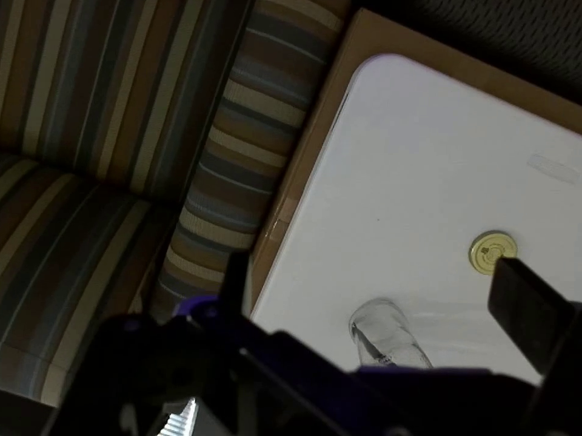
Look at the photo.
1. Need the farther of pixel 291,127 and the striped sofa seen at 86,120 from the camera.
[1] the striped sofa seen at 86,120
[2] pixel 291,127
[1]
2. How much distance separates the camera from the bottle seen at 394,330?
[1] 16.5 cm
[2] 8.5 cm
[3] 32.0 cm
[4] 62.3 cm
[4]
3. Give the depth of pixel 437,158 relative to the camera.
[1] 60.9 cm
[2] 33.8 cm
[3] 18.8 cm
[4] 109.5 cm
[1]
